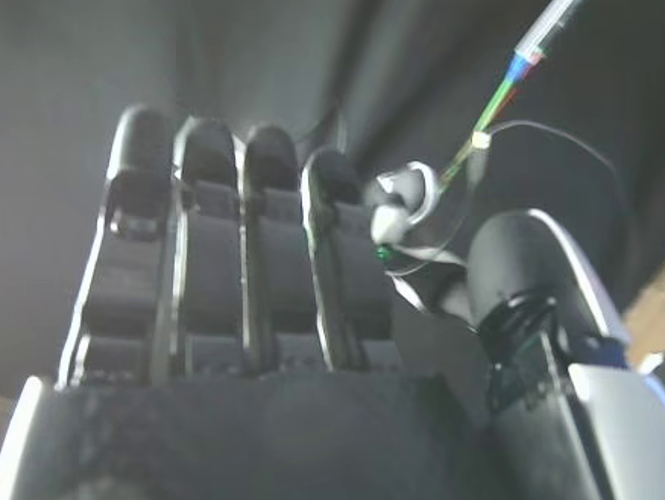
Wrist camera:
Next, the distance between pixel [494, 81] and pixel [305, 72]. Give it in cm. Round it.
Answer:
35 cm.
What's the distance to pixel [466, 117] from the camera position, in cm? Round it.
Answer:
94 cm.
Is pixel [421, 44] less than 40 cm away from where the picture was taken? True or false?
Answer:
False.
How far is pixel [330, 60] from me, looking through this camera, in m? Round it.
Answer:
0.88 m.
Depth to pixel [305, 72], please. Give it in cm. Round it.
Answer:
90 cm.
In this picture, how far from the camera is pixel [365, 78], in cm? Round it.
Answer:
89 cm.
